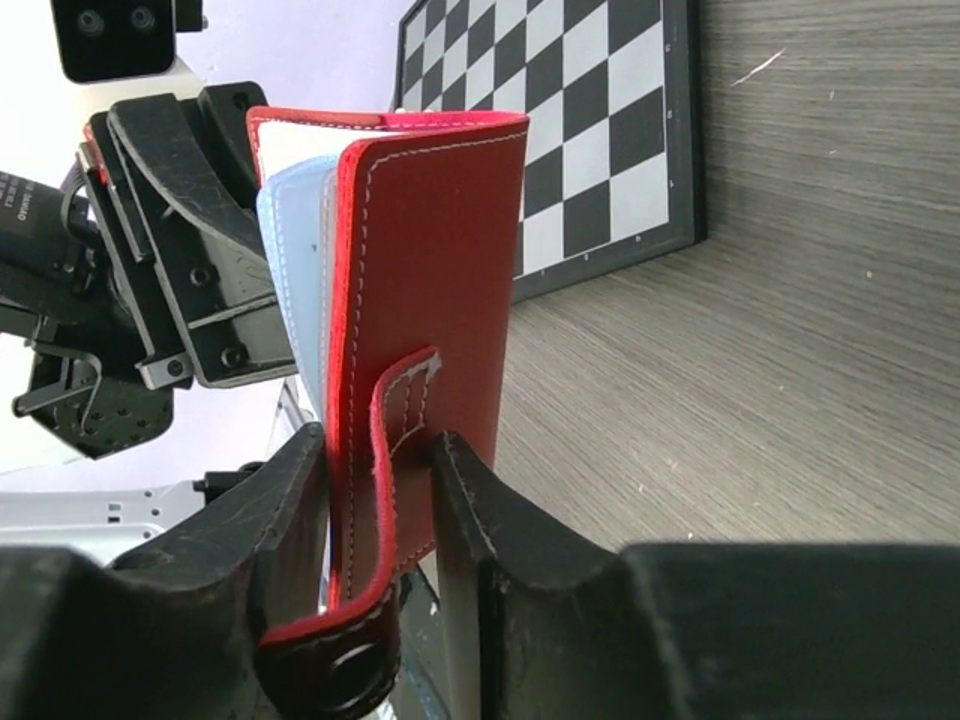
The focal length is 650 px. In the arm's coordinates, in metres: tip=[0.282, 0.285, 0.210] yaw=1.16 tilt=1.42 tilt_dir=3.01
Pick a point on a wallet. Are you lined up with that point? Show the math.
Wallet: pixel (392, 188)
Spot straight below the gripper: (856, 500)
Error right in the image ~ 0.049 m (measured in the arm's xy plane; from this camera angle, the point appears left of the landing spot)
Error up in the image ~ 0.028 m
Image right, in the arm's axes = (cos(yaw), sin(yaw)) = (cos(1.16), sin(1.16)) = (0.399, 0.917)
Image up, in the arm's axes = (-sin(yaw), cos(yaw)) = (-0.917, 0.399)
Move = error right * image right + error up * image up = 0.049 * (0.399, 0.917) + 0.028 * (-0.917, 0.399) = (-0.006, 0.056) m
New position = tip + move = (0.282, 0.285) + (-0.006, 0.056) = (0.276, 0.341) m
Distance to move = sqrt((-0.006)**2 + 0.056**2) = 0.056 m
Lined up (within 0.02 m)? 0.056 >= 0.02, so no
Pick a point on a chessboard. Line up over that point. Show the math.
Chessboard: pixel (587, 63)
Spot straight below the gripper: (856, 500)
Error right in the image ~ -0.066 m
Error up in the image ~ 0.252 m
Image right, in the arm's axes = (cos(yaw), sin(yaw)) = (cos(1.16), sin(1.16)) = (0.399, 0.917)
Image up, in the arm's axes = (-sin(yaw), cos(yaw)) = (-0.917, 0.399)
Move = error right * image right + error up * image up = -0.066 * (0.399, 0.917) + 0.252 * (-0.917, 0.399) = (-0.257, 0.040) m
New position = tip + move = (0.282, 0.285) + (-0.257, 0.040) = (0.025, 0.325) m
Distance to move = sqrt((-0.257)**2 + 0.040**2) = 0.260 m
Lined up before the move (within 0.02 m)? 0.260 >= 0.02, so no
